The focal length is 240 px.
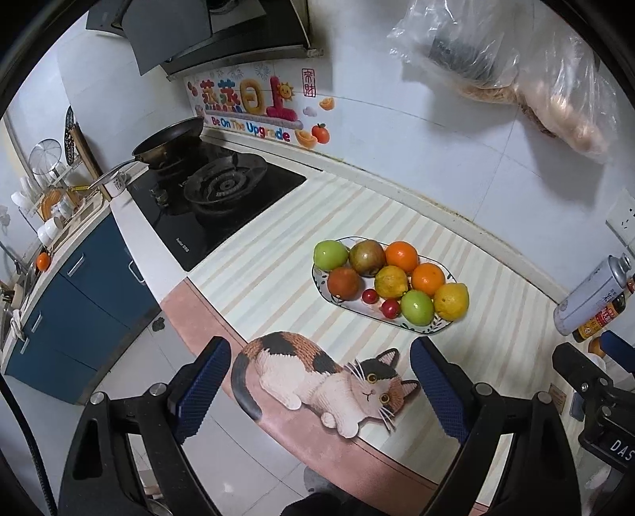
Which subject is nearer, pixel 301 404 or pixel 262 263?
pixel 301 404

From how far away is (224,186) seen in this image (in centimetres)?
63.1

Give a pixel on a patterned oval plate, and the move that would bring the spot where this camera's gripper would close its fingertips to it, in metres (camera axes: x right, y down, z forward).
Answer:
(431,328), offset (0.187, 0.064, 0.238)

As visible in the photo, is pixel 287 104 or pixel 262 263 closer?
pixel 262 263

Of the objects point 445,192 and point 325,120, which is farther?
point 325,120

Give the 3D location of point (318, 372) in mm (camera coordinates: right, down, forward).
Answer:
(-1, 164, 363)

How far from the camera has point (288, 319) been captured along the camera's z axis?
0.42 m

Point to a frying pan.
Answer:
[169,139]

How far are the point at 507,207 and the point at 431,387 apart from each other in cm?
48.6

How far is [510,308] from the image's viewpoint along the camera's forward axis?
39.6cm

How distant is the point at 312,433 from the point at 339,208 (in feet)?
1.58

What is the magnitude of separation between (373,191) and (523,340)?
1.691 ft

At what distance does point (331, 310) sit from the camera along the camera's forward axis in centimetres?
42.5

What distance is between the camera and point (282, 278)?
0.47m

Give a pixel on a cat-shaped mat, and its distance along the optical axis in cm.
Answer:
[326,377], 35.9 cm

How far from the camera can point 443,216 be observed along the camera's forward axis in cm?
51.2

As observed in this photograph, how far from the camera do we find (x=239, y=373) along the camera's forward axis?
365 millimetres

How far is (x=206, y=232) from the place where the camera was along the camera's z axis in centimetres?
55.2

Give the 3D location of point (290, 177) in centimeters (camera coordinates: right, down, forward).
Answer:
(-8.2, -26.2, 65.8)

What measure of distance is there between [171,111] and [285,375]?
1217 mm
